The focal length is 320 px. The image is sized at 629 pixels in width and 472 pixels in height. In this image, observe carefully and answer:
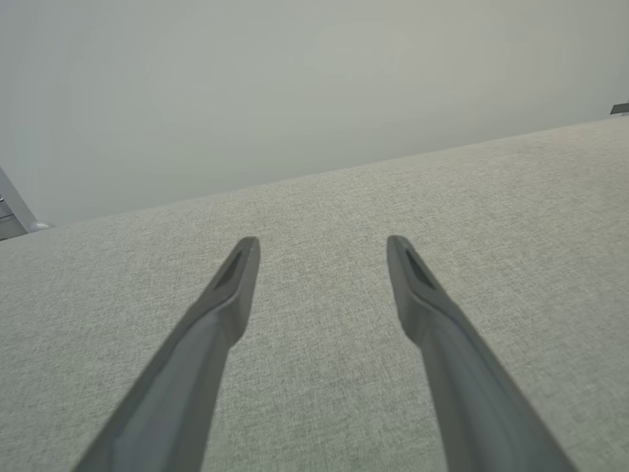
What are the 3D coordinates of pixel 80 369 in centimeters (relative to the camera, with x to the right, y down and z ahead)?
(-12.5, 7.1, 16.7)

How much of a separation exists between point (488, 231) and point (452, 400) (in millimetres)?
191

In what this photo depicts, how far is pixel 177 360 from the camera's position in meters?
0.063

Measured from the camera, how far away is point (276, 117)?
50.2 cm

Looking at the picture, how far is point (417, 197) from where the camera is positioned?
270mm

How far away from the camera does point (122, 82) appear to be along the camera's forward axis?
1.416ft

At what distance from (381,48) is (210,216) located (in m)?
0.378

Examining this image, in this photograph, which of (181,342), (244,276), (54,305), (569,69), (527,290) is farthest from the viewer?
(569,69)

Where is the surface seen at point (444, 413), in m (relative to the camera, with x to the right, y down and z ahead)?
(0.027, 0.037, 0.067)

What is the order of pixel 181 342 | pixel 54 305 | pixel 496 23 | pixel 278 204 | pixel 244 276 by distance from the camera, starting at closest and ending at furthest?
pixel 181 342
pixel 244 276
pixel 54 305
pixel 278 204
pixel 496 23

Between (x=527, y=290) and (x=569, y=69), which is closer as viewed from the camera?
(x=527, y=290)

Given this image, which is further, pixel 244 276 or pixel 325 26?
pixel 325 26

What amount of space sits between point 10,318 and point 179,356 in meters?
0.224

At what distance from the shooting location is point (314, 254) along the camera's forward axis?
22.2 cm

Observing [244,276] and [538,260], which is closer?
[244,276]

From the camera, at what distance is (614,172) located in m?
0.280

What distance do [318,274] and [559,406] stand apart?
0.133m

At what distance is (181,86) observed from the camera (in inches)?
17.70

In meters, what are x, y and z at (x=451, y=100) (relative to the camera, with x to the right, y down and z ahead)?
(0.235, -0.234, 0.541)

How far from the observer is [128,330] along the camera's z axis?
18.4 centimetres

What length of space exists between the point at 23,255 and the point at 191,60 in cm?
32.2

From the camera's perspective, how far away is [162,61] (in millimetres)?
426

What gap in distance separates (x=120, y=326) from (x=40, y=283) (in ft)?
0.316
